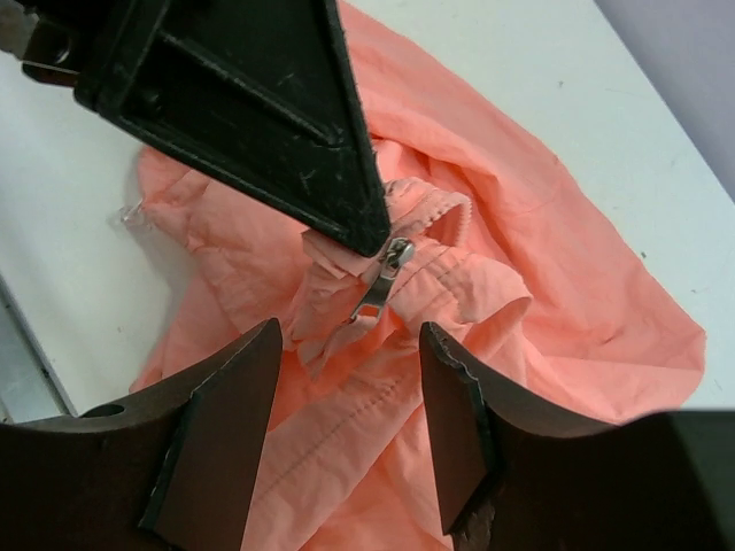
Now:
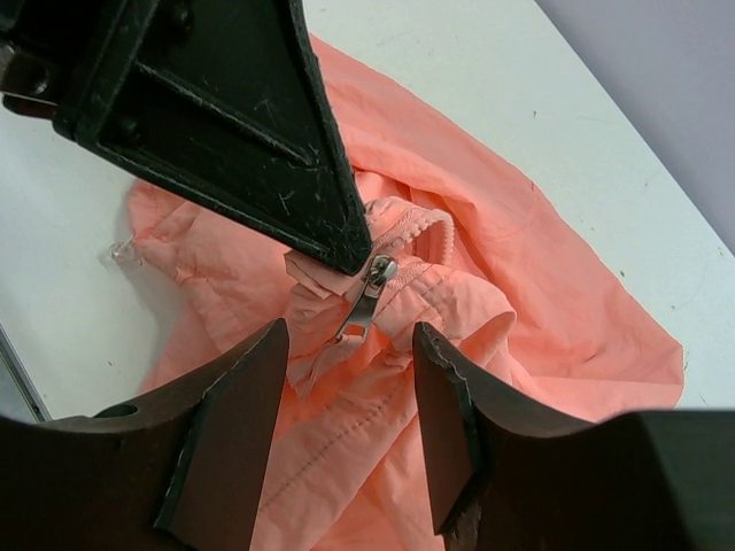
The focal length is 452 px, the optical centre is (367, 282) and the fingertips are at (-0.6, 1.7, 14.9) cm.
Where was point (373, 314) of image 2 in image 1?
[388, 296]
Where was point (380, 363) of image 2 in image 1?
[394, 344]
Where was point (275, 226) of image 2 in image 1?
[294, 206]
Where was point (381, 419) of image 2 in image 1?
[394, 398]
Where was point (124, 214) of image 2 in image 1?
[134, 176]
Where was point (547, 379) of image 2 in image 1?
[562, 359]
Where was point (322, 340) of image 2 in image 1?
[336, 320]
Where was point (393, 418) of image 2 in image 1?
[406, 397]
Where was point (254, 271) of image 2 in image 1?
[269, 244]
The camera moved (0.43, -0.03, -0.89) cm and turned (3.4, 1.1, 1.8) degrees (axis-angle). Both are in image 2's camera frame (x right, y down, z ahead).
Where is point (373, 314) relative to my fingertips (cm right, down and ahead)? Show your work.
In image 1: (388, 296)
Lens distortion: small
With the camera's turn undone = (388, 296) rotated by (-3.4, -1.1, -1.8) degrees = (380, 322)
Parallax in y = 322 - 314 = 8 px, too small to triangulate
Depth ≈ 15.6 cm
Right of the camera = (x - centre x) · depth / focal length = (373 - 367) · 15.6 / 452 = 0.2 cm
Down from the camera = (y - centre y) · depth / focal length = (314 - 282) · 15.6 / 452 = 1.1 cm
From the fingertips = (right, down, depth) - fingertips = (0.2, 1.1, 15.6) - (-0.6, 1.7, 14.9) = (0.8, -0.6, 0.7) cm
Between the fingers? maybe
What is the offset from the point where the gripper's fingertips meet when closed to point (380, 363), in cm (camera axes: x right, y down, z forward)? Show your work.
In image 1: (394, 344)
Lens distortion: small
With the camera's turn undone = (394, 344) rotated by (-3.4, -1.1, -1.8) degrees = (388, 371)
Parallax in x = 388 - 380 = 8 px, too small to triangulate
Depth ≈ 16.9 cm
Right of the camera = (x - centre x) · depth / focal length = (380 - 367) · 16.9 / 452 = 0.5 cm
Down from the camera = (y - centre y) · depth / focal length = (363 - 282) · 16.9 / 452 = 3.0 cm
From the fingertips = (right, down, depth) - fingertips = (0.5, 3.0, 16.9) - (-0.6, 1.7, 14.9) = (1.1, 1.3, 2.0) cm
Between the fingers? no
